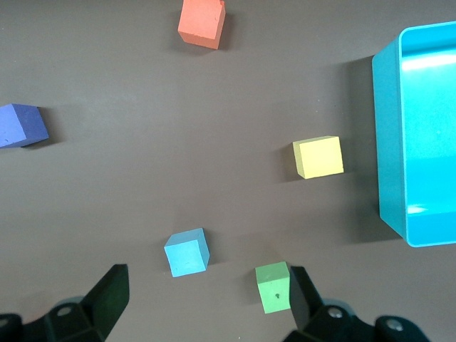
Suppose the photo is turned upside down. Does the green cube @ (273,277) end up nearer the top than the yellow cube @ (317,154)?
Yes.

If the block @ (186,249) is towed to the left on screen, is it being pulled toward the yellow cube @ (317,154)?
No.

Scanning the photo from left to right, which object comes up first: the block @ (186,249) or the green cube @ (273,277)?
The block.

